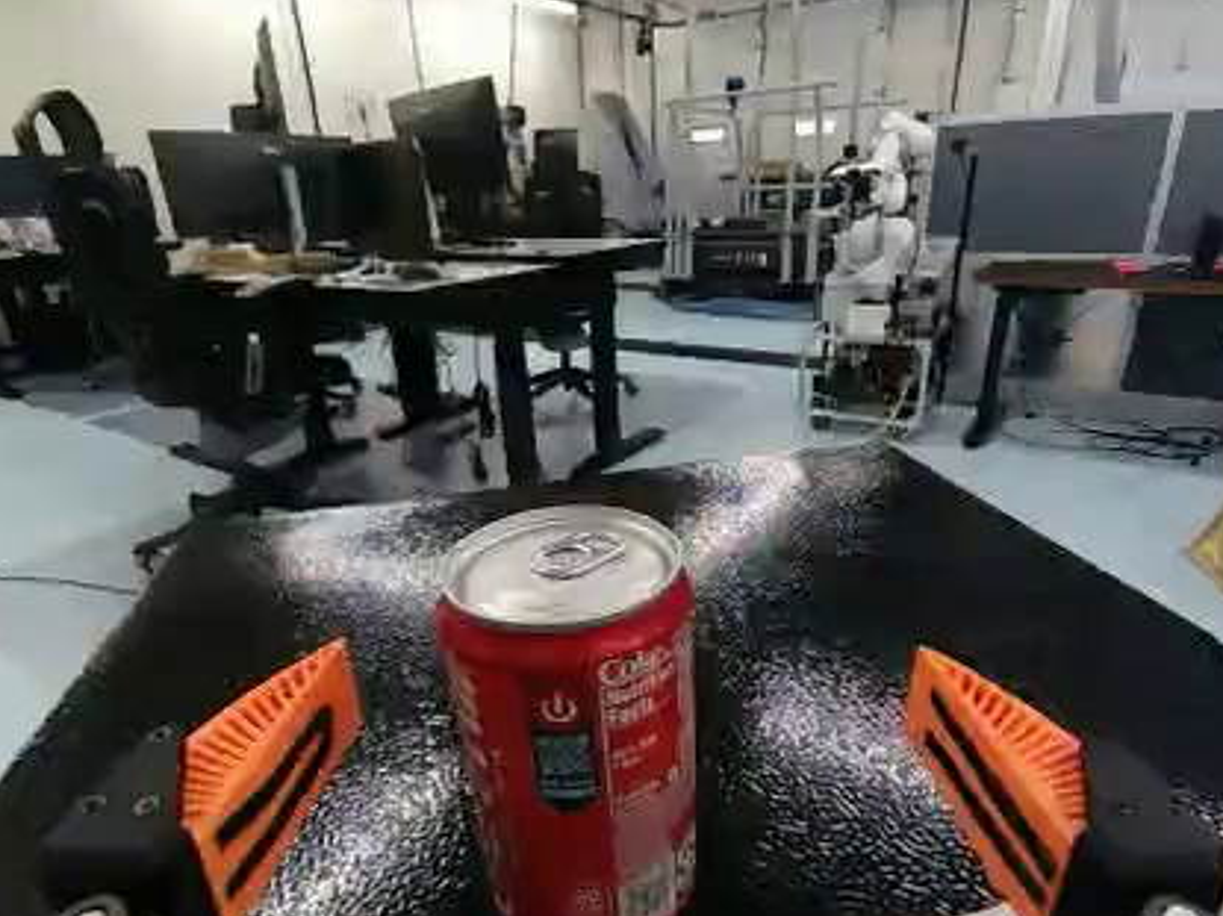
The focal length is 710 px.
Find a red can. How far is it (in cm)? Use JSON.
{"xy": [564, 611], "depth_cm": 14.5}
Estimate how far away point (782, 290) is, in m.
5.891
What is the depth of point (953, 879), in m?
0.201
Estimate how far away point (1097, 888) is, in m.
0.112
